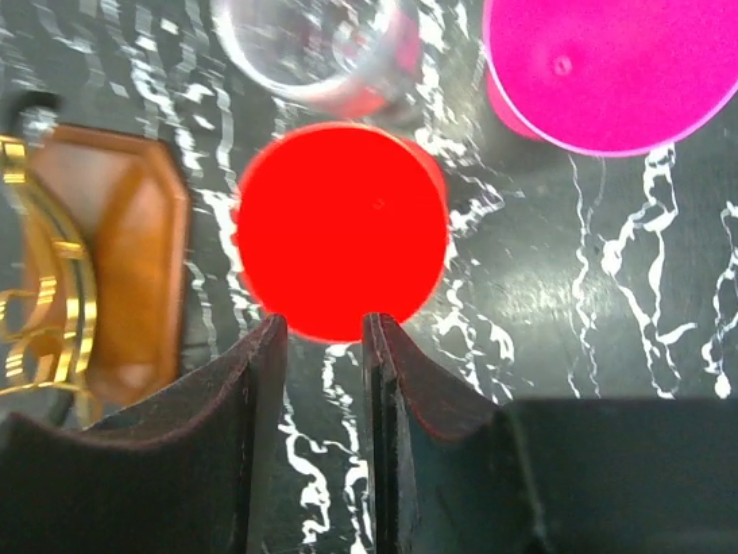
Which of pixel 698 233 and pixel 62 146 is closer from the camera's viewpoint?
pixel 698 233

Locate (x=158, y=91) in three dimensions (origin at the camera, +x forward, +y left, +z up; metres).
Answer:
(0.368, 0.150, 0.132)

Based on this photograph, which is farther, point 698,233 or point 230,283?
point 230,283

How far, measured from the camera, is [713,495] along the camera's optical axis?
32 millimetres

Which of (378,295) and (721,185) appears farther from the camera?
(721,185)

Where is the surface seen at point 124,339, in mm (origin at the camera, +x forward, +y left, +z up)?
(406, 190, -49)

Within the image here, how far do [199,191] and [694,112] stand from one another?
311 mm

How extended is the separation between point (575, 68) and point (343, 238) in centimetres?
10.0

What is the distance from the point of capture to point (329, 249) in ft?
0.673

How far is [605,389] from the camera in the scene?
0.361 metres

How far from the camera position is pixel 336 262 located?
0.675 feet

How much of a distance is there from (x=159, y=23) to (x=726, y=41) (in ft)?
1.104

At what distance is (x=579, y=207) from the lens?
33.7cm

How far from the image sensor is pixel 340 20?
0.193 metres

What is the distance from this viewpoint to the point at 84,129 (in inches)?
14.85

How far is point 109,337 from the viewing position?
1.337 ft

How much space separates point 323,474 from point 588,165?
29.6 centimetres

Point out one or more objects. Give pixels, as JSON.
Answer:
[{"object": "red glass", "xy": [342, 230]}]
